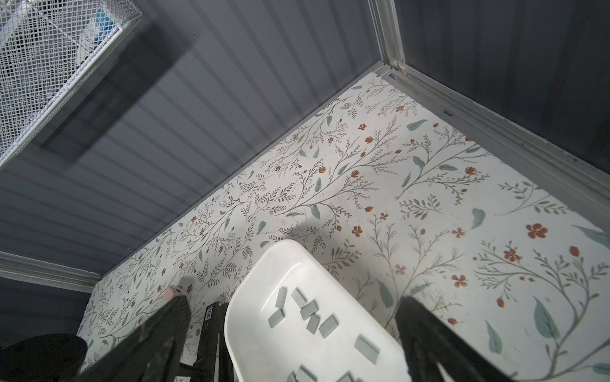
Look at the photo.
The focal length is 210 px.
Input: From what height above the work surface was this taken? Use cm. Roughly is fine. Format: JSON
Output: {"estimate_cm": 32}
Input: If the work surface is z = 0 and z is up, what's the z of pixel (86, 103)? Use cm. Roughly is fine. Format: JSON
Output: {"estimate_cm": 32}
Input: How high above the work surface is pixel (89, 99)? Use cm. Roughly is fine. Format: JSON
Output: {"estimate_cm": 32}
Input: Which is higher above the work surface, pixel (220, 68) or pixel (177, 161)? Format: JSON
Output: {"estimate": "pixel (220, 68)"}
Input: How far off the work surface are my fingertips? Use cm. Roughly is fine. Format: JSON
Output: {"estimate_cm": 23}
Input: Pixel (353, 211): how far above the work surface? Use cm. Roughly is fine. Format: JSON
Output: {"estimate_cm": 0}
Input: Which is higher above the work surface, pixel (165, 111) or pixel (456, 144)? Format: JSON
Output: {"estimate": "pixel (165, 111)"}
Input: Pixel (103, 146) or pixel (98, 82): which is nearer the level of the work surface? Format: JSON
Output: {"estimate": "pixel (103, 146)"}
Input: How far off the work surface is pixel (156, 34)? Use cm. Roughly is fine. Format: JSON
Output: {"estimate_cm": 32}
